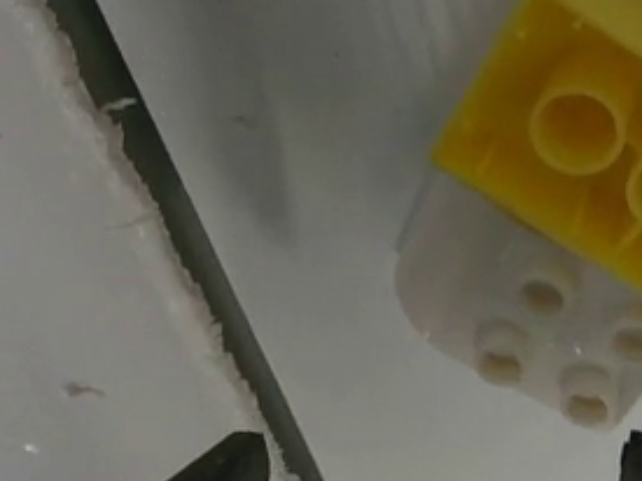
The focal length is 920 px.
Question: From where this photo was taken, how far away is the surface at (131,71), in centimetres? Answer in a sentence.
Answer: The z-distance from the camera to the surface at (131,71) is 17.2 centimetres.

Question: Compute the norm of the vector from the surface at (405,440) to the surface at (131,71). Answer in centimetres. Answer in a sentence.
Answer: The surface at (405,440) and the surface at (131,71) sit about 9.4 centimetres from each other.

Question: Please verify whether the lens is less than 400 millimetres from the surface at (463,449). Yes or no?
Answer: yes

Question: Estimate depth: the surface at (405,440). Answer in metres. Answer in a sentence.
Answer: The distance from the camera to the surface at (405,440) is 0.199 metres.

